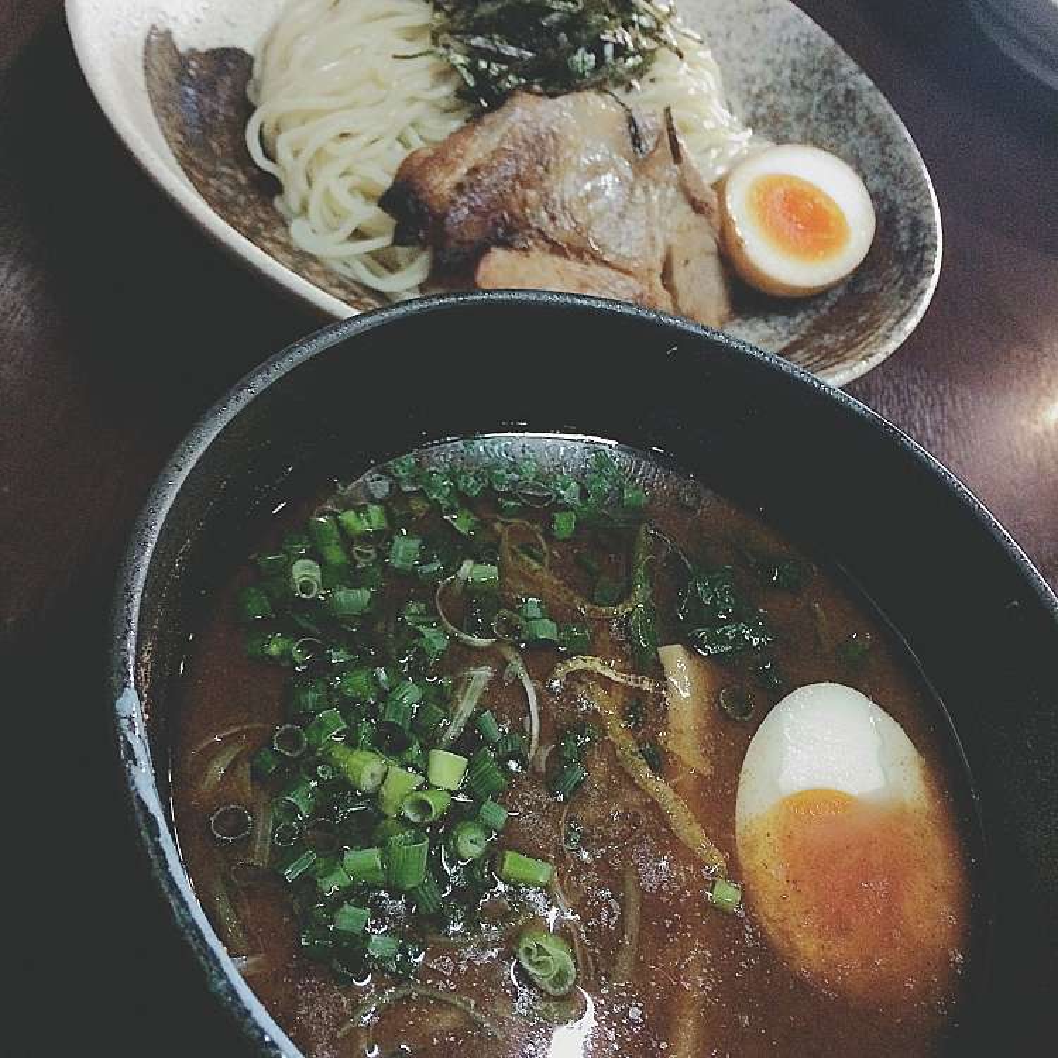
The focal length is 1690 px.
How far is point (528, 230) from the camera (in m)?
0.420
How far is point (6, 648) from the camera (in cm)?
30.4
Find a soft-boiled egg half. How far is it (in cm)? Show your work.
Position in the image: (848, 849)
Edge pixels: (794, 691), (899, 993)
Size in the image = √((899 − 794)² + (993 − 691)²) = 320 px
Real size ≈ 5.7 cm
Depth = focal length × real size / size in the image = 1690 × 5.7 / 320 = 30.1 cm
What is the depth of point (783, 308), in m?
0.460
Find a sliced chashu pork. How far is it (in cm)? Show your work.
Position in the image: (566, 205)
Edge pixels: (402, 168), (715, 239)
Size in the image = √((715 − 402)² + (239 − 168)²) = 321 px
Real size ≈ 8.1 cm
Depth = focal length × real size / size in the image = 1690 × 8.1 / 321 = 42.6 cm
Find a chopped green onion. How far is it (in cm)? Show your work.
Position in the image: (546, 961)
Edge pixels: (525, 931), (569, 992)
Size in the image = √((569 − 525)² + (992 − 931)²) = 75 px
Real size ≈ 1.2 cm
Depth = focal length × real size / size in the image = 1690 × 1.2 / 75 = 27.0 cm
